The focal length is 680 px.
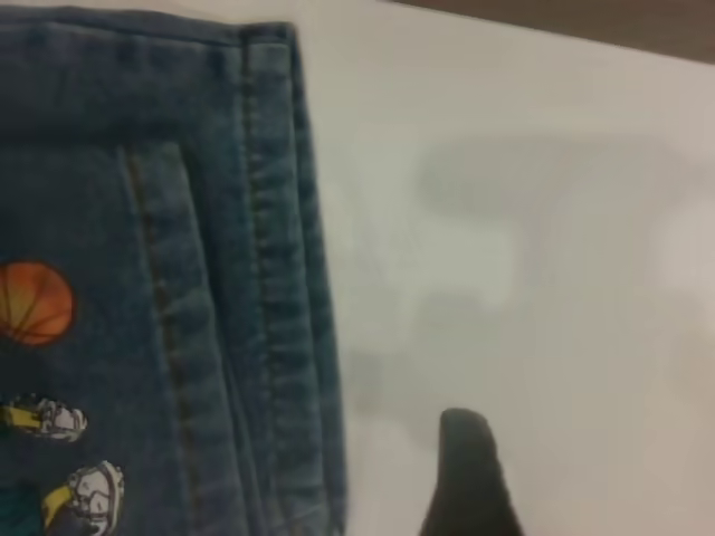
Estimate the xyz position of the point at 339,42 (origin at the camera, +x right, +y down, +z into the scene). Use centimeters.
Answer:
(-0.5, -9.0, 26.3)

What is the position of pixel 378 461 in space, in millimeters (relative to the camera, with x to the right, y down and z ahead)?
(10, 73, 265)

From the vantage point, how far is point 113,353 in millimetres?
245

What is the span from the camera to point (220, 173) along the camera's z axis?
0.254m

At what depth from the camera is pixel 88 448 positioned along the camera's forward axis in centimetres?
24.4

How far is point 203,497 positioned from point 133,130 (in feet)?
0.447

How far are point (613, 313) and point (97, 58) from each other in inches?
8.41

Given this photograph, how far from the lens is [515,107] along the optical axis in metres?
0.263

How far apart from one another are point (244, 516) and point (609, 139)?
0.650 ft

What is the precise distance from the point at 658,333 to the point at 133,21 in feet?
0.751

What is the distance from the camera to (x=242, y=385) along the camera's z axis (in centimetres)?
25.6

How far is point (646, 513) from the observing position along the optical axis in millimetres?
264

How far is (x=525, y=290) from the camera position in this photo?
264mm

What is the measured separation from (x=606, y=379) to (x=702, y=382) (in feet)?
0.120

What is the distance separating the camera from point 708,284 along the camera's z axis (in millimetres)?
262

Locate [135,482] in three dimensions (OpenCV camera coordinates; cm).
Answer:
(-7.7, 7.5, 24.6)

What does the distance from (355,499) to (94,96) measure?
0.588ft

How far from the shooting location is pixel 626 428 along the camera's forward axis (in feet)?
0.865
